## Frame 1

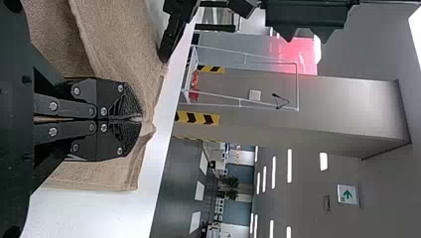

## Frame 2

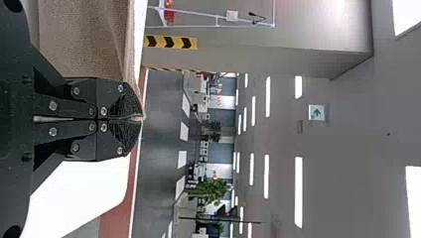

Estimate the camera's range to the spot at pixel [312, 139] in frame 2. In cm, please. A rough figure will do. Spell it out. three hundred fifty-nine centimetres
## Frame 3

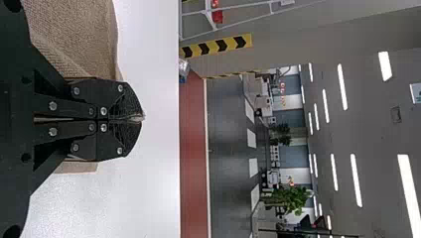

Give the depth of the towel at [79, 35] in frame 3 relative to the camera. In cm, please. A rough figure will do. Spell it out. twenty-one centimetres
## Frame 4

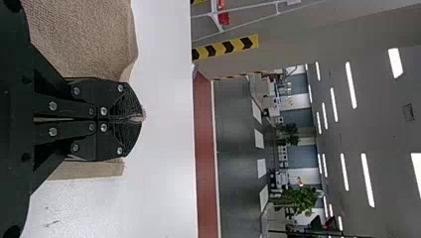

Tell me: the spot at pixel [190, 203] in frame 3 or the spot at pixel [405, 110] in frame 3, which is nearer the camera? the spot at pixel [190, 203] in frame 3
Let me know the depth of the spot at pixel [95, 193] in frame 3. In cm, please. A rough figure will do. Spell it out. twenty-three centimetres
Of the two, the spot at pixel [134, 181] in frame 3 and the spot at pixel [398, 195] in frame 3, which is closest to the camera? the spot at pixel [134, 181] in frame 3
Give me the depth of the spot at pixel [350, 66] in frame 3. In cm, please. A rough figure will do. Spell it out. five hundred six centimetres
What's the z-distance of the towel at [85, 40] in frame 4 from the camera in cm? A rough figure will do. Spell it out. twenty-one centimetres
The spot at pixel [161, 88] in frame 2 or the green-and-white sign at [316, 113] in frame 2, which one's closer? the green-and-white sign at [316, 113] in frame 2
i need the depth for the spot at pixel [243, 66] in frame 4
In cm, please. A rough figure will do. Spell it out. two hundred sixty-one centimetres
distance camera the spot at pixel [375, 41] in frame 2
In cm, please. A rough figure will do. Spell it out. two hundred twenty-five centimetres
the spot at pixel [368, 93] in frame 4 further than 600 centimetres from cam no
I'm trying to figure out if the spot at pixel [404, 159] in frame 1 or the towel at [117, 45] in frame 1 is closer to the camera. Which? the towel at [117, 45] in frame 1
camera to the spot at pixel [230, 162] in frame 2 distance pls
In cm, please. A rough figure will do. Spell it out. one thousand fifty-five centimetres
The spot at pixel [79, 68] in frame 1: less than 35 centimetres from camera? yes
